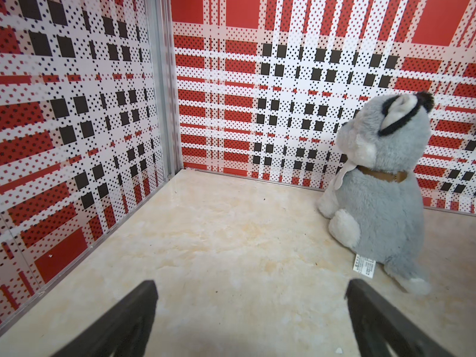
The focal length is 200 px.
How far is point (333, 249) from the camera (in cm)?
32.7
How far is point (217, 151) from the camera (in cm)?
54.9
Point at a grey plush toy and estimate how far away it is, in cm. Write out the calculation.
Location: (370, 202)
Opposite edges: (373, 259), (376, 97)
Apparent size = sqrt((376 - 373)^2 + (259 - 97)^2) = 162 px
Actual size ≈ 21.7 cm
Depth = focal length * actual size / apparent size = 200 * 21.7 / 162 = 26.8 cm
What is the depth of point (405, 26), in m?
0.378
